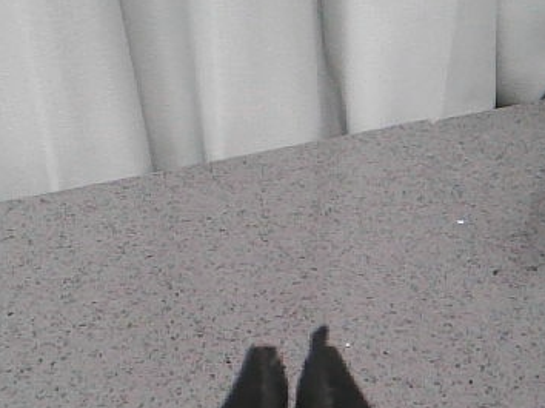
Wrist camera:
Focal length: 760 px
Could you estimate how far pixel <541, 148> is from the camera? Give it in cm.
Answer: 55.8
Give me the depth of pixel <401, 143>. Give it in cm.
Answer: 56.5
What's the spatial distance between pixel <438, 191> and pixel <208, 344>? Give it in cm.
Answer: 20.1
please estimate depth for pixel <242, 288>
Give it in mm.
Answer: 443
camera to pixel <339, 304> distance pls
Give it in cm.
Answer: 43.2
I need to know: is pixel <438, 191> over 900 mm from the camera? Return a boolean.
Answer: False
